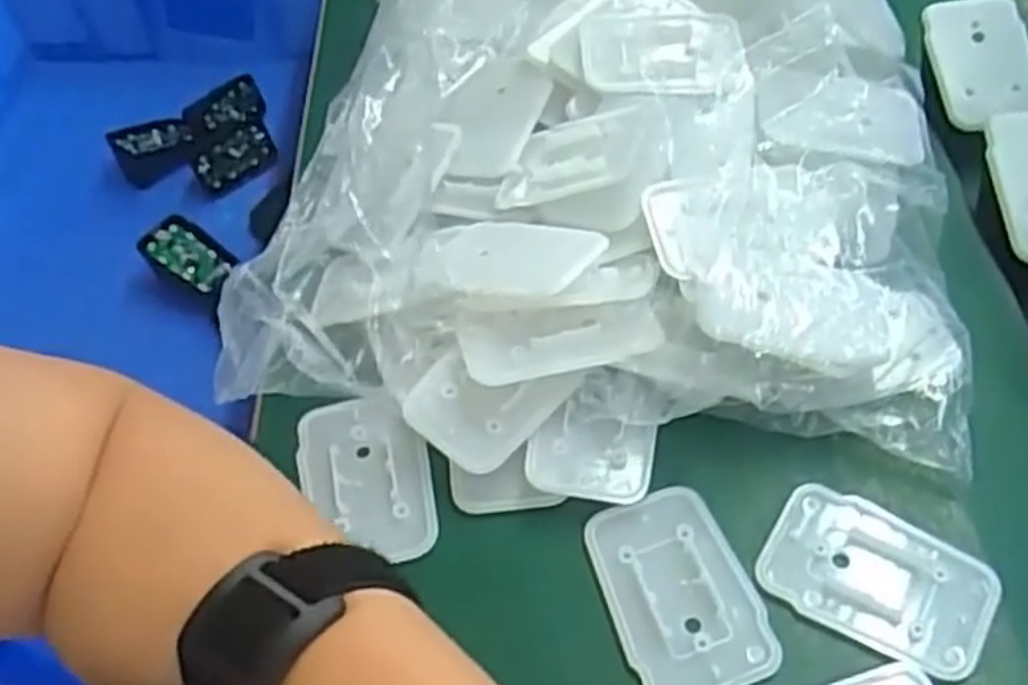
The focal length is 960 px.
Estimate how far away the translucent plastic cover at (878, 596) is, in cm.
30.7
